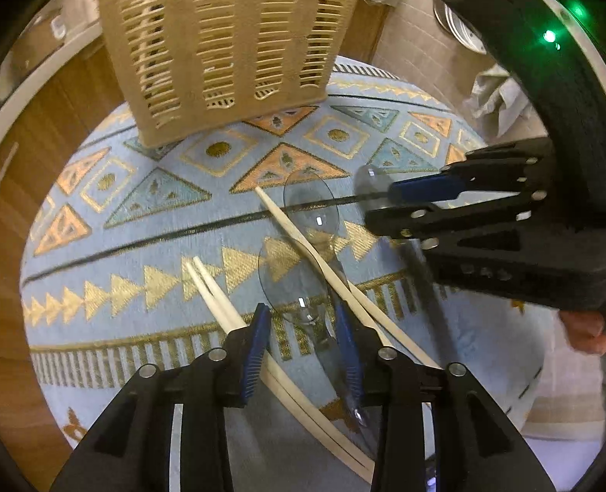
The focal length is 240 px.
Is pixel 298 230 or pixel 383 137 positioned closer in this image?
pixel 298 230

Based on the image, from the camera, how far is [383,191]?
0.572ft

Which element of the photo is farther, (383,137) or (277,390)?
(383,137)

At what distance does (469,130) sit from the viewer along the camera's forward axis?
0.848ft

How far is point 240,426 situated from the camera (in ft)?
0.333

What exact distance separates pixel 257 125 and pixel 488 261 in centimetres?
19.1

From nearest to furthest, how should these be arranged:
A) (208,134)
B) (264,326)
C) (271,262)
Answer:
(264,326) < (271,262) < (208,134)

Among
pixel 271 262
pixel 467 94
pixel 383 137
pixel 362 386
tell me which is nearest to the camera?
pixel 362 386

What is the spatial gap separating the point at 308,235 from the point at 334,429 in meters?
0.121

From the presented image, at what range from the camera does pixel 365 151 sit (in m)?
0.190

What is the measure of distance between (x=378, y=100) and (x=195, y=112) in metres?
0.201

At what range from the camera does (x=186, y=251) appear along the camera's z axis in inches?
5.31

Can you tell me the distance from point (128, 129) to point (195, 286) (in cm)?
17.9

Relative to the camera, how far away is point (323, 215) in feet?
0.515

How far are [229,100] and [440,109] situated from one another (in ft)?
0.946

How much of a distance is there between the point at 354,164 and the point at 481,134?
1.693 ft

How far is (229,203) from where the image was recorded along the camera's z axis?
0.495 feet

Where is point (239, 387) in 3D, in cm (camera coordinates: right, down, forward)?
(-2.0, 4.5, 6.4)

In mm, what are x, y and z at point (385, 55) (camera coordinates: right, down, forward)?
(349, -817, 724)

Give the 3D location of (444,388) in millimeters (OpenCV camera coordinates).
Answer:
(48, 48, 59)

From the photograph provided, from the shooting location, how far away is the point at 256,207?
0.501 ft

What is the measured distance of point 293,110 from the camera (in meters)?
0.196

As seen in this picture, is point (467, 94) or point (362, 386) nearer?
point (362, 386)
